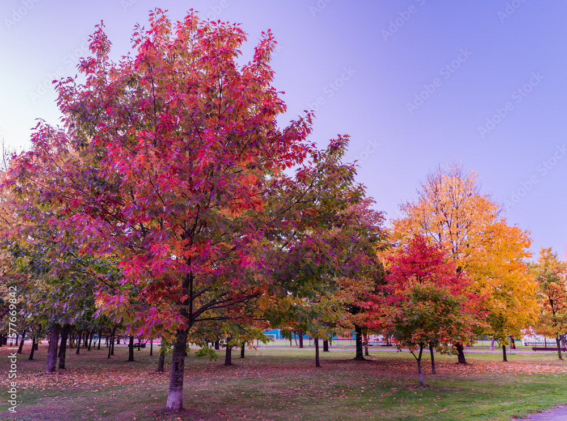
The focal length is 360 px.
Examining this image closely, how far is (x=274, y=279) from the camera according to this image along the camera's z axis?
8.36 m

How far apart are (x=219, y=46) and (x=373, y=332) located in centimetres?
1671

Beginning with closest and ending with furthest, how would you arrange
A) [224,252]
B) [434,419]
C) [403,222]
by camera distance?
[224,252], [434,419], [403,222]

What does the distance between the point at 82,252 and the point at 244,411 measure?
21.8ft

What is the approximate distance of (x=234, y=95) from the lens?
889 cm

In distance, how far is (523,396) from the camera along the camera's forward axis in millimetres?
12648

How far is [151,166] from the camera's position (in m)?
7.63

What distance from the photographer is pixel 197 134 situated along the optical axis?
9.01 metres

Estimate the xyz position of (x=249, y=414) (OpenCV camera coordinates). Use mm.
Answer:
(-985, 5960, 10562)

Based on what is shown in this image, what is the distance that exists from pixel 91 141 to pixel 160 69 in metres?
2.58

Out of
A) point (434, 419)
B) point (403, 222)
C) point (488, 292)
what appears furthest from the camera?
point (403, 222)

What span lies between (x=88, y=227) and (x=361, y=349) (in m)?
27.6

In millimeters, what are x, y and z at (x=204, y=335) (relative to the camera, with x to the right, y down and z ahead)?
(-3358, 5359, 15469)

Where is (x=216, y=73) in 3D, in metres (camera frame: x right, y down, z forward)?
(-1.68, -3.41, 9.04)

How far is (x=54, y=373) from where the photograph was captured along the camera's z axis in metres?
20.1

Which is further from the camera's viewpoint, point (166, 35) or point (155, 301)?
point (166, 35)

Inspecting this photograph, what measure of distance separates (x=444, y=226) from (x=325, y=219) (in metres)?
20.2

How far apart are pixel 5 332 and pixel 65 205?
2583cm

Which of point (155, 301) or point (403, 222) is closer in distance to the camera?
point (155, 301)

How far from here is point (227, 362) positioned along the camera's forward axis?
1040 inches

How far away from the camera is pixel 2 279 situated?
17.3 m

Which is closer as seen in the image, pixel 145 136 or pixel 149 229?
pixel 145 136

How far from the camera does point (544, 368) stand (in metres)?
21.8
